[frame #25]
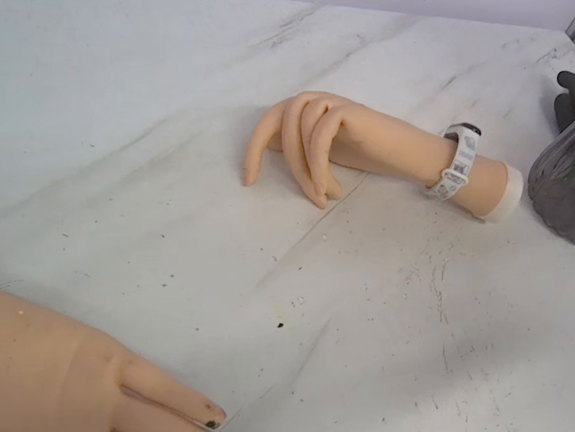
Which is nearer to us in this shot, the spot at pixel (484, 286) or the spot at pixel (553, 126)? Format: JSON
{"result": "spot at pixel (484, 286)"}

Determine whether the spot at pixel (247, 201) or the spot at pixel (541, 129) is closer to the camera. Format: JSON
{"result": "spot at pixel (247, 201)"}

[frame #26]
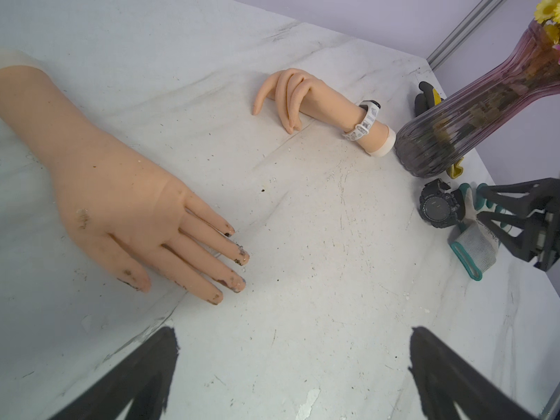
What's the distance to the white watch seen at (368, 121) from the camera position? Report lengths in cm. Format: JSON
{"result_cm": 31.6}

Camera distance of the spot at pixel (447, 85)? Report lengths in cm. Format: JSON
{"result_cm": 66.3}

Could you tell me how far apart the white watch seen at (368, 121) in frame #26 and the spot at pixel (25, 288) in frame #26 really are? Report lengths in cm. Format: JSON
{"result_cm": 37.2}

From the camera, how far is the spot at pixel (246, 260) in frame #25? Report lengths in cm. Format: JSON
{"result_cm": 33.0}

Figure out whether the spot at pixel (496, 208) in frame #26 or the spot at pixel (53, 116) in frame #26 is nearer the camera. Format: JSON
{"result": "spot at pixel (53, 116) in frame #26"}

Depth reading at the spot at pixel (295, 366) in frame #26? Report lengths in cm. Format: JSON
{"result_cm": 22.9}

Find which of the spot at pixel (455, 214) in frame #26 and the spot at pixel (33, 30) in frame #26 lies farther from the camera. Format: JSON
{"result": "spot at pixel (455, 214) in frame #26"}

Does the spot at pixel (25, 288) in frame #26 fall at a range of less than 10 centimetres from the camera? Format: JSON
{"result": false}

